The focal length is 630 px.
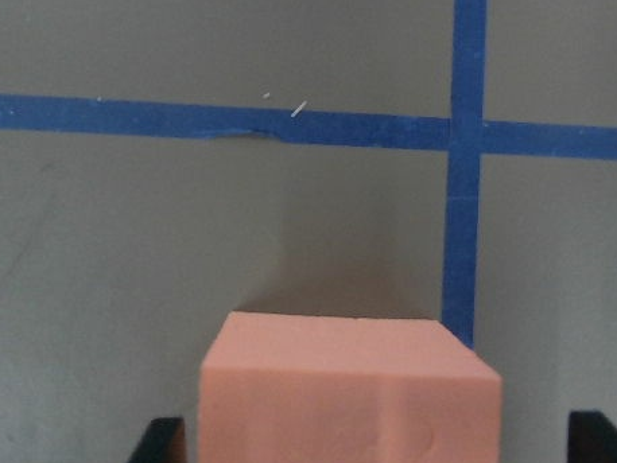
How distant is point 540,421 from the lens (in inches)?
7.47

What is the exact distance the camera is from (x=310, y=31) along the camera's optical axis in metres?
0.180

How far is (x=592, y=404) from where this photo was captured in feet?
0.622

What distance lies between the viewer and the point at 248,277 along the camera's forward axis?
184mm

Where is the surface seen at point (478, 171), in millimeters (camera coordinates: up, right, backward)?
(18, 51, -185)

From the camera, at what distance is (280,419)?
124 mm

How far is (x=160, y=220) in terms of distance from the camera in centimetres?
18.2

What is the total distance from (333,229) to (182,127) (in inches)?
2.08

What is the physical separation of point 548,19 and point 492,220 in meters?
0.062

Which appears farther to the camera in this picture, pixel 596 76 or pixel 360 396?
pixel 596 76

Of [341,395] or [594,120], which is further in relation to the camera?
[594,120]

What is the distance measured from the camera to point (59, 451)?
18.5 cm

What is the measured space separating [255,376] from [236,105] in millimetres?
87

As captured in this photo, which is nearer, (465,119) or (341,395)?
(341,395)

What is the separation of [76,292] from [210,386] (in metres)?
0.077

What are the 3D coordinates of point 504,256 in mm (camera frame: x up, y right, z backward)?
(-7, 59, -186)

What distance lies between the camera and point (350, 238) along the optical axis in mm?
185

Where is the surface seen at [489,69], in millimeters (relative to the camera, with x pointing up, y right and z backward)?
(48, 54, -183)

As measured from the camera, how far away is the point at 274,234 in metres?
0.184

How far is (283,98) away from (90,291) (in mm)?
79
